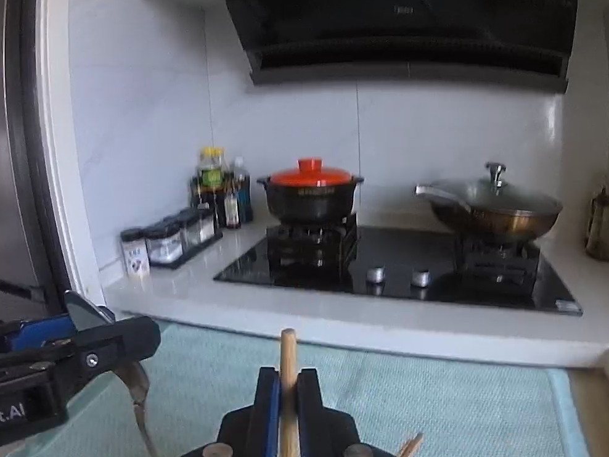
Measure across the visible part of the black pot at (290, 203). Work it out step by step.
Actual size ≈ 19.9 cm
Edge pixels: (267, 200), (353, 200)
Size in pixels = 353 − 267 = 86 px
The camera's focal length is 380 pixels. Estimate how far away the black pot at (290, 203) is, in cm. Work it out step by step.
Distance = focal length × actual size ÷ size in pixels = 380 × 19.9 ÷ 86 = 87.9 cm
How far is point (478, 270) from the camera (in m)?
0.726
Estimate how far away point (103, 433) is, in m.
0.471
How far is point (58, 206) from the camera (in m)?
0.668
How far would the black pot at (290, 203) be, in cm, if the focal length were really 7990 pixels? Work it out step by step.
Distance = focal length × actual size ÷ size in pixels = 7990 × 19.9 ÷ 86 = 1848.8 cm
